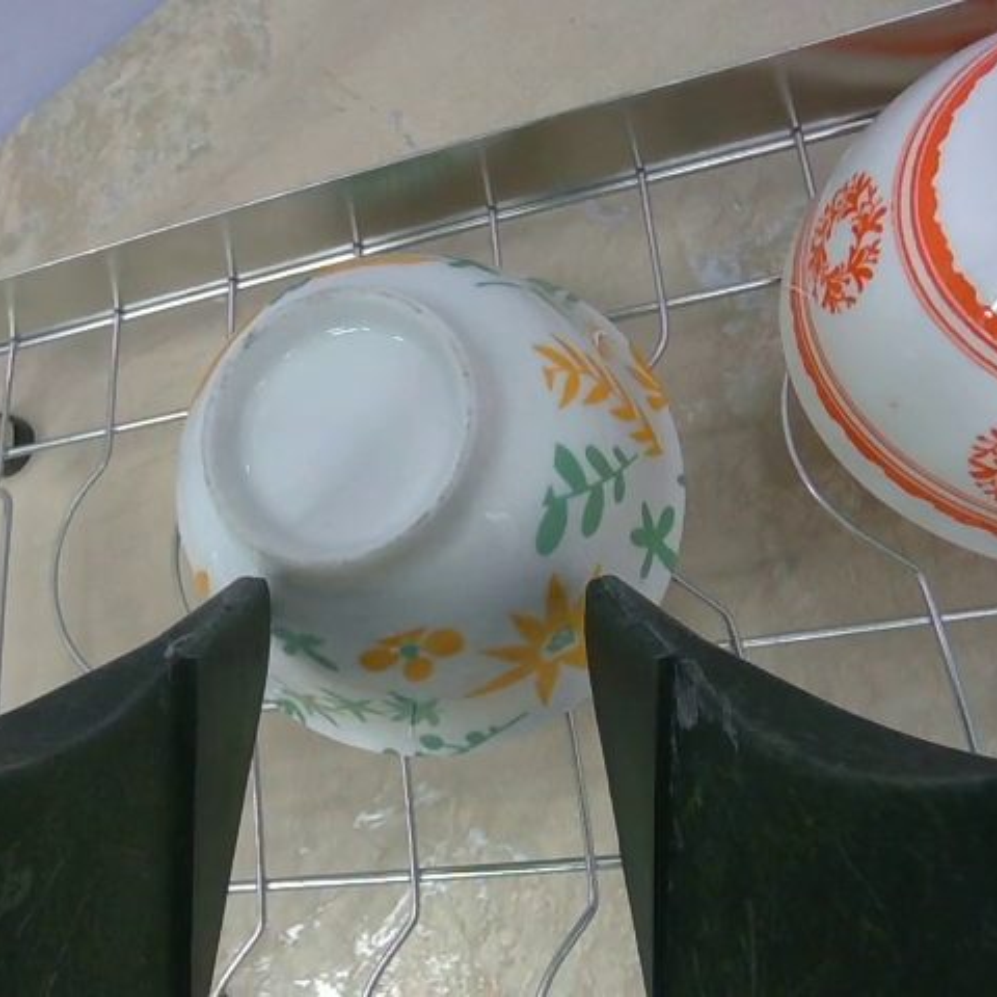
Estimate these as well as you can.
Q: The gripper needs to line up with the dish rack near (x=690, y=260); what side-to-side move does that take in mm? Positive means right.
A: 79
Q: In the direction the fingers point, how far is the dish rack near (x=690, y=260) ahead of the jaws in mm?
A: 131
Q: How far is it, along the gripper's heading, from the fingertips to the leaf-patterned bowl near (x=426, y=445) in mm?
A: 14
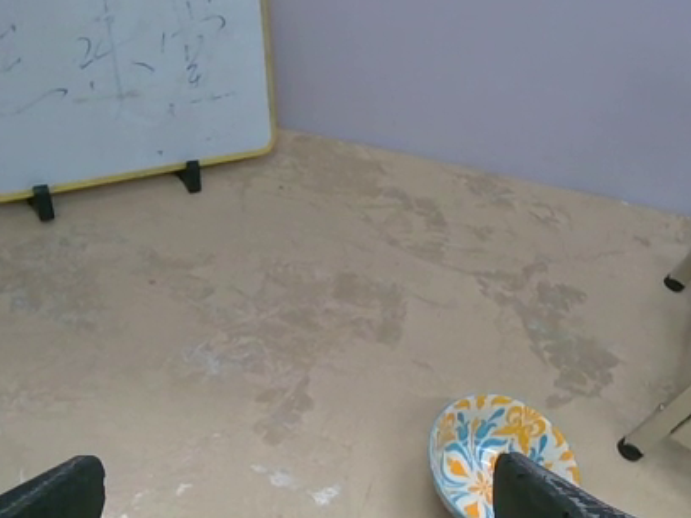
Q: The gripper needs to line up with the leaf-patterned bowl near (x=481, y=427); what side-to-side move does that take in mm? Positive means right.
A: 131
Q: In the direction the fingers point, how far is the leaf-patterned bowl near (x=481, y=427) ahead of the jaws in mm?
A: 239
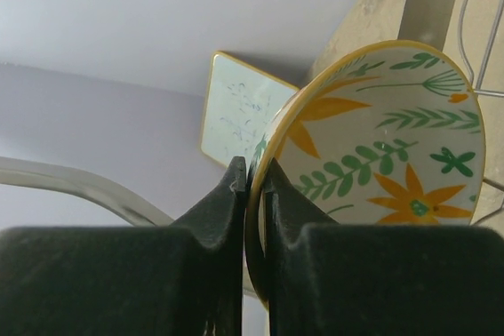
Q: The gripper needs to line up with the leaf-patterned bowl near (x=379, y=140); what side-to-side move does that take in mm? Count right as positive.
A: 60
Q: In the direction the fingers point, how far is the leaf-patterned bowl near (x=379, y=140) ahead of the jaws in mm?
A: 20
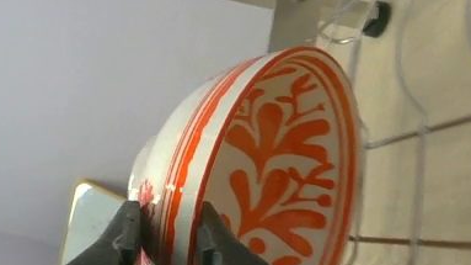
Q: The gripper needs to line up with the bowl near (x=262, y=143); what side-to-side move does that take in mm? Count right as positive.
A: 36
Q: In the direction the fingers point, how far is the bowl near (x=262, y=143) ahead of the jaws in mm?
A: 42
